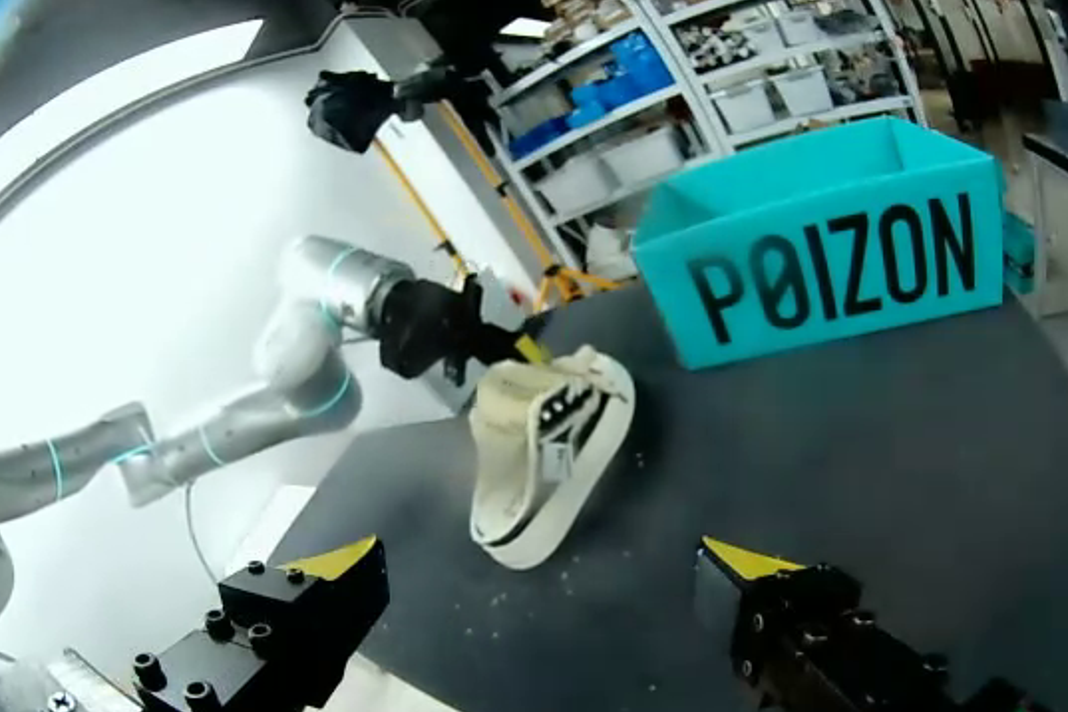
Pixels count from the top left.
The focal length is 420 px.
Q: If the teal shoebox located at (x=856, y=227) were pushed directly toward the centre of the photo, which way would it move in the image, right or left?
A: Left.
Q: Taking the top-left corner as the origin, which would have the minimum y pixel coordinate, the teal shoebox or the shoe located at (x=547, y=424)?
A: The teal shoebox.
Q: If the camera rolled a half turn around its lens axis, which side of the image would the teal shoebox be on, left or right?
A: Left.
